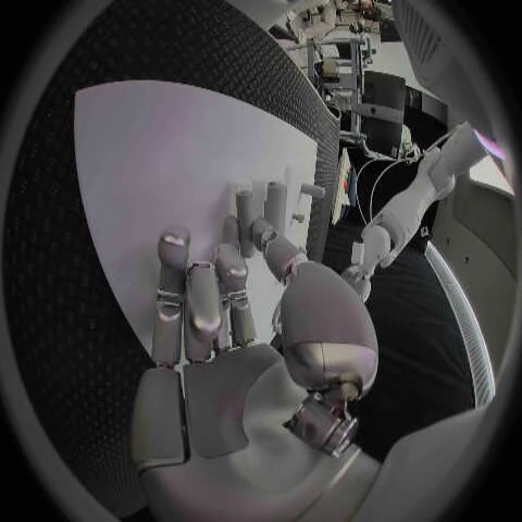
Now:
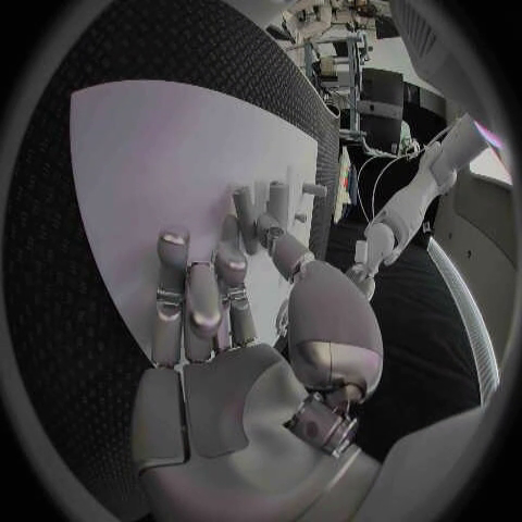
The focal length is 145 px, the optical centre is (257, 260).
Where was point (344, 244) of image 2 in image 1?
[342, 245]
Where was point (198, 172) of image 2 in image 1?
[198, 171]
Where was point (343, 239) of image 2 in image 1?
[341, 240]
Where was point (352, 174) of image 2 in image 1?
[352, 176]
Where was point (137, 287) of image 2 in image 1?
[138, 281]
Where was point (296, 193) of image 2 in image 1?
[294, 193]
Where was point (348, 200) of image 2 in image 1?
[347, 201]
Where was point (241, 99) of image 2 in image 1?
[242, 100]
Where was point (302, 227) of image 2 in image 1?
[300, 227]
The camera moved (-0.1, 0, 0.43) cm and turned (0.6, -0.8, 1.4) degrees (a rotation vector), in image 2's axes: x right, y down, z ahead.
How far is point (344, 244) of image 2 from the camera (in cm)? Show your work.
In image 1: (342, 245)
Lens distortion: too large to triangulate
Estimated depth: about 168.9 cm
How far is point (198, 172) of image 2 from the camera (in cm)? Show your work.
In image 1: (198, 171)
Lens distortion: too large to triangulate
Estimated depth: about 9.8 cm
